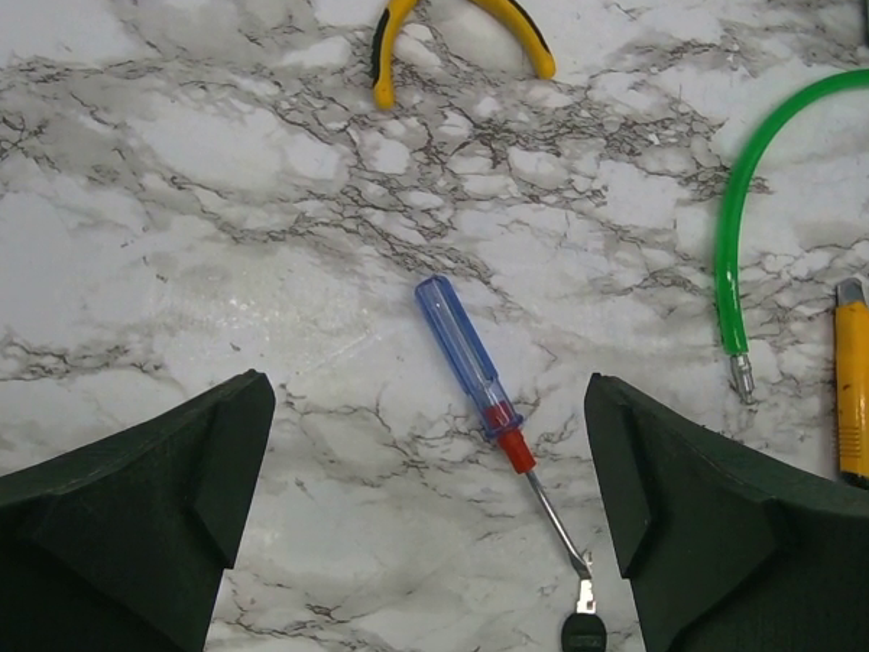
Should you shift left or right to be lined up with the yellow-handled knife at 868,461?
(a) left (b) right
b
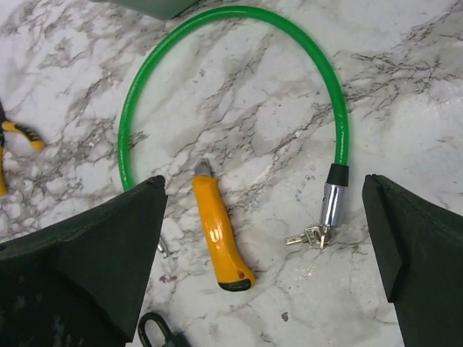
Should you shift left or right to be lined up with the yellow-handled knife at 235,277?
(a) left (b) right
a
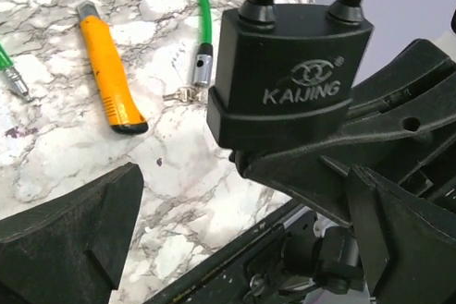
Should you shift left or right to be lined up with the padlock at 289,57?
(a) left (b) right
b
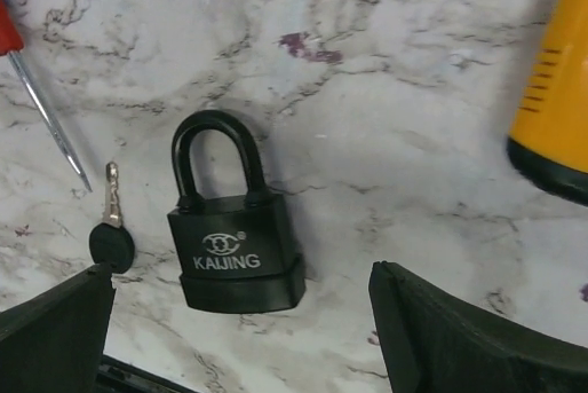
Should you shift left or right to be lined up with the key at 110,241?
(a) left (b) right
a
